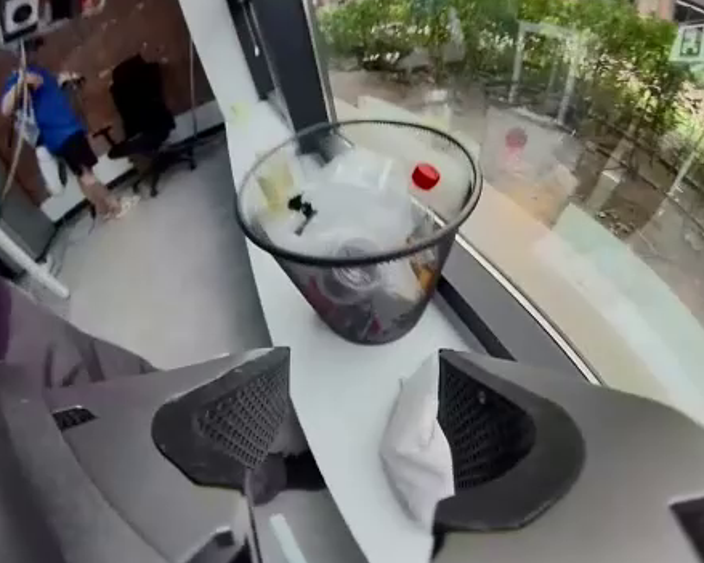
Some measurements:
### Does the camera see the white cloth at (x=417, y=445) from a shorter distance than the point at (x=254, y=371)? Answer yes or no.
no

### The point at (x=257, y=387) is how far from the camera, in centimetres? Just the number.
9.5

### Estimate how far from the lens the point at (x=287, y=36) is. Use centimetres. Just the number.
40.1

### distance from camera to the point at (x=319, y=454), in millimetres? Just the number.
275

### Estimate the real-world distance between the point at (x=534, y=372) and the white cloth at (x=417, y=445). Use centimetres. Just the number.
21.7

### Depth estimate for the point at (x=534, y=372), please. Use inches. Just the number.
3.0

